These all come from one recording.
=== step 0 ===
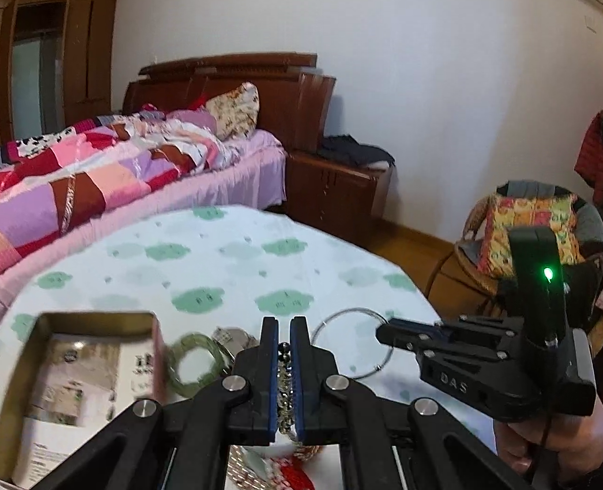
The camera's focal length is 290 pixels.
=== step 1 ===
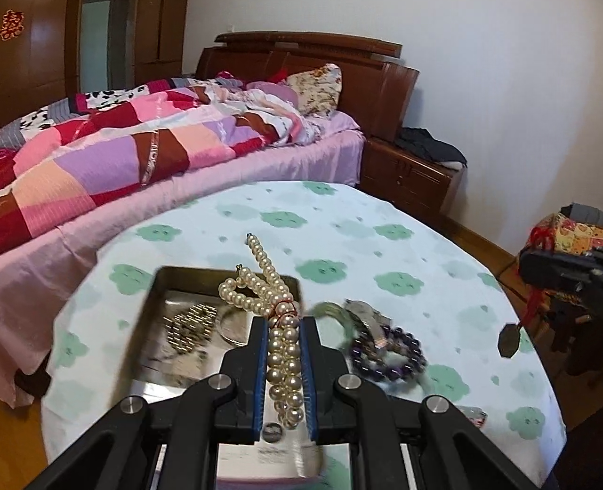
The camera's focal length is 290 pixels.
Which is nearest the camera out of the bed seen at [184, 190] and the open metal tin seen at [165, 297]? open metal tin
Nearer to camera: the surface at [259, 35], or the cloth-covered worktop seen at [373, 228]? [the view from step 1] cloth-covered worktop seen at [373, 228]
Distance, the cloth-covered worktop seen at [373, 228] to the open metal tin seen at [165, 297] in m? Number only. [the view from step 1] 0.34
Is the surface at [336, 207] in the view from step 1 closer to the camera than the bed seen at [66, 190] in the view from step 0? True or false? true
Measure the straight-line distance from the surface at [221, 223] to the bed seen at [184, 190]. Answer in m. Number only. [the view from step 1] 0.50
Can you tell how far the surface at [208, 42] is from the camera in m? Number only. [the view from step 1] 2.44
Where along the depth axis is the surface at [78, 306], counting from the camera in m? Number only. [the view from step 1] 0.25
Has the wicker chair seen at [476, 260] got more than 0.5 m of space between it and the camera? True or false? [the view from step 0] true
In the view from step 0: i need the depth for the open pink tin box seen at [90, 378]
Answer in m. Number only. 0.21
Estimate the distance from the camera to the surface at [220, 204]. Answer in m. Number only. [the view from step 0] 1.19
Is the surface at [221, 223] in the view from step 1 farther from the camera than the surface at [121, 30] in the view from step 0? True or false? false
